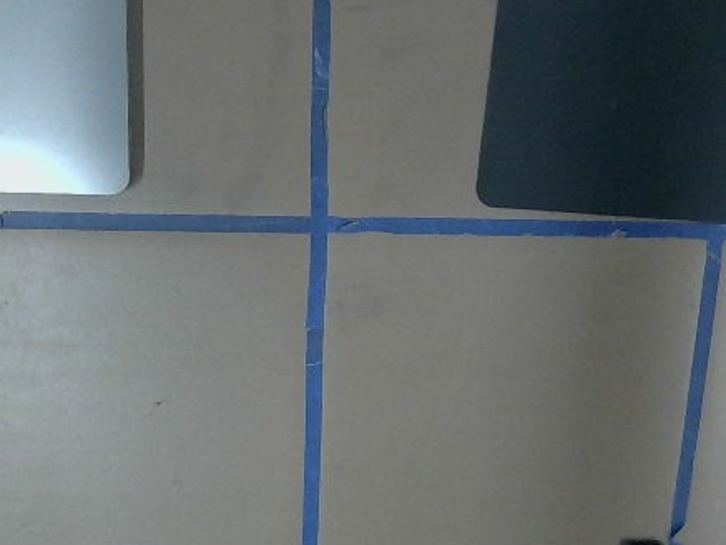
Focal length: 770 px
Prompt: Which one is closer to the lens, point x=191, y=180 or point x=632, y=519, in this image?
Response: point x=191, y=180

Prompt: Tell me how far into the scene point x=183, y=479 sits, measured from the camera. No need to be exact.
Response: 47 centimeters

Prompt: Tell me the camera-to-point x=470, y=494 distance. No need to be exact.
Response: 49 centimeters

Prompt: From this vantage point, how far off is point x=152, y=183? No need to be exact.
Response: 43 centimeters

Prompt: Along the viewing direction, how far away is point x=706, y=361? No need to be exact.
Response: 49 centimeters

